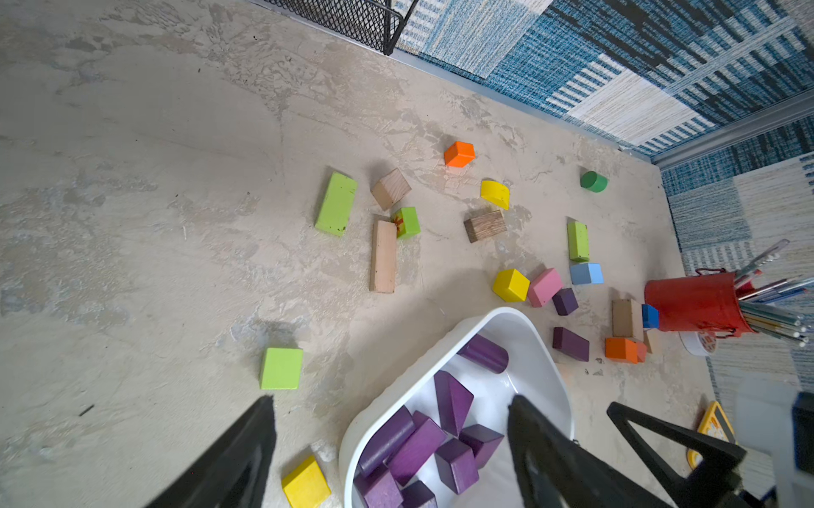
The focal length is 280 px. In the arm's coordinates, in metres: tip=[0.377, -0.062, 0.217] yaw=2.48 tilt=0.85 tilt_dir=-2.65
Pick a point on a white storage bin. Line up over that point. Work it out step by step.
White storage bin: at (532, 378)
Spot straight below the gripper: (305, 363)
Offset right in the picture ≈ 0.253 m
Offset up in the picture ≈ -0.022 m
Picture right, in the arm's axes = (cos(yaw), sin(yaw)) = (cos(2.48), sin(2.48)) = (-0.789, 0.614)
Picture up, in the arm's axes = (-sin(yaw), cos(yaw)) = (-0.614, -0.789)
Move = offset right * picture right + offset up * picture up = 0.253 * (-0.789, 0.614) + (-0.022) * (-0.614, -0.789) = (-0.186, 0.173) m
Goal = tip + move = (0.377, -0.062) + (-0.186, 0.173) = (0.191, 0.111) m
Length of the move = sqrt((-0.186)^2 + 0.173^2) = 0.254 m
Lined up before the move (within 0.02 m)? 0.254 >= 0.02, so no
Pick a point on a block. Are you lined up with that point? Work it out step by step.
Block: at (337, 203)
Spot straight below the gripper: (305, 363)
Offset right in the picture ≈ 0.017 m
Offset up in the picture ≈ 0.146 m
Picture right, in the arm's axes = (cos(yaw), sin(yaw)) = (cos(2.48), sin(2.48)) = (-0.789, 0.614)
Picture up, in the arm's axes = (-sin(yaw), cos(yaw)) = (-0.614, -0.789)
Move = offset right * picture right + offset up * picture up = 0.017 * (-0.789, 0.614) + 0.146 * (-0.614, -0.789) = (-0.103, -0.105) m
Goal = tip + move = (0.377, -0.062) + (-0.103, -0.105) = (0.274, -0.167) m
Length of the move = sqrt((-0.103)^2 + (-0.105)^2) = 0.147 m
Lined up (within 0.02 m)? 0.147 >= 0.02, so no
